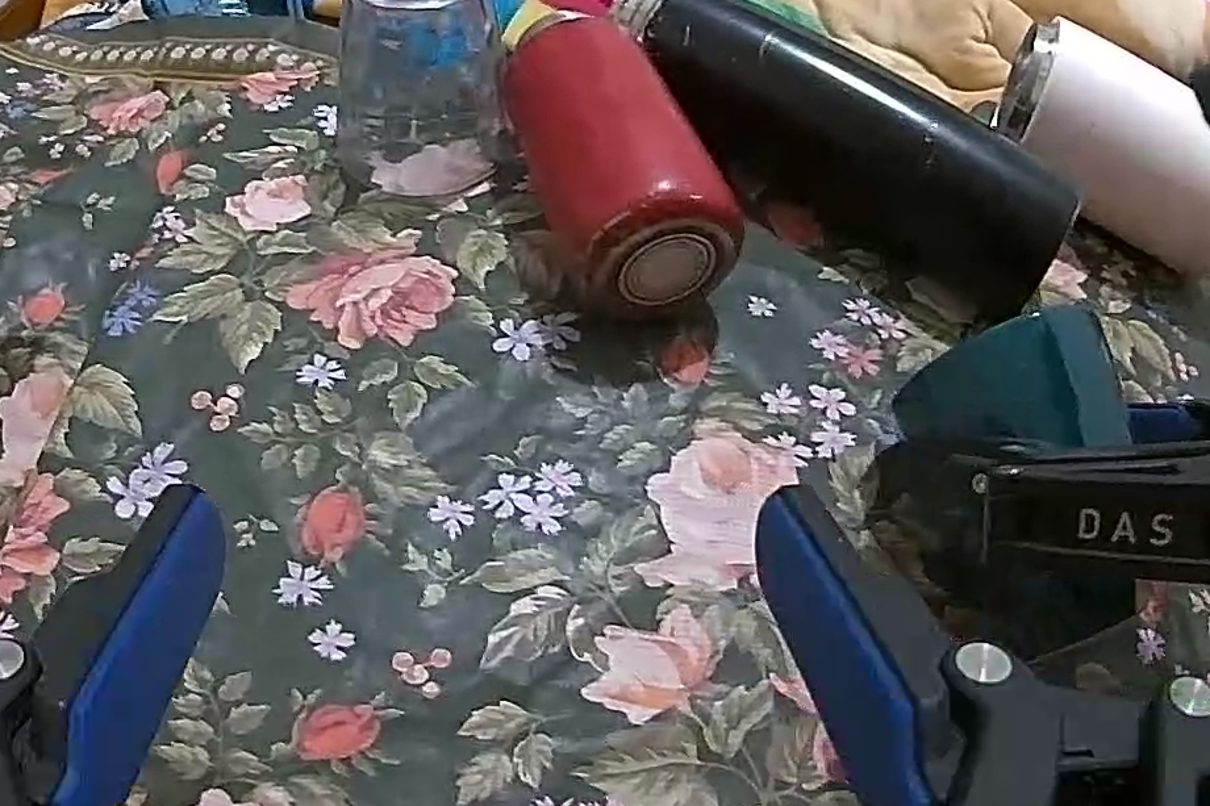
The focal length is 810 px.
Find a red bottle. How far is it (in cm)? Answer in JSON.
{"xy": [646, 217], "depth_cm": 23.7}
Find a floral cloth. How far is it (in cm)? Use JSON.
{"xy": [492, 775], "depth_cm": 17.6}
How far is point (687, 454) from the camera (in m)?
0.241
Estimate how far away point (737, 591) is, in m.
0.210
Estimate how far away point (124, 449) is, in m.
0.239
